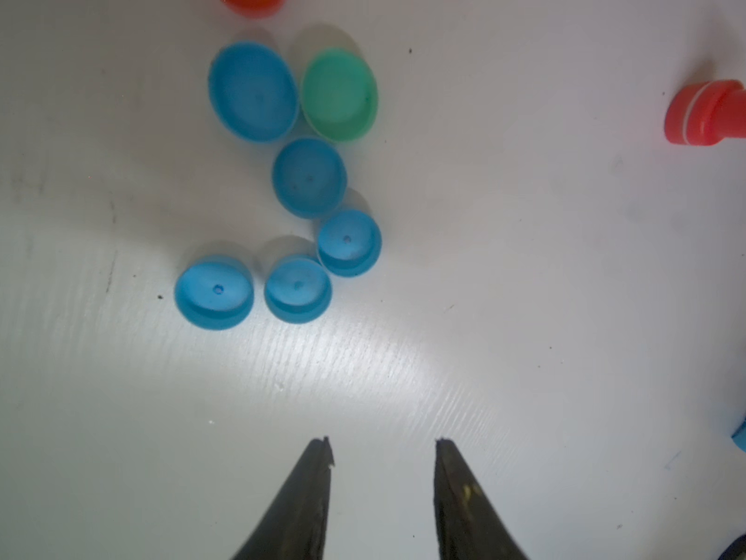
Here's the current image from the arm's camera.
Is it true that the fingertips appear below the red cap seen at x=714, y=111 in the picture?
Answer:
Yes.
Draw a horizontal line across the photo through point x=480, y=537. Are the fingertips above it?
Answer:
Yes.
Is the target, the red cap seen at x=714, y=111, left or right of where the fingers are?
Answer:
Should be right.
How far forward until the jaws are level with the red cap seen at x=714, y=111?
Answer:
I'd say 3.7 in.
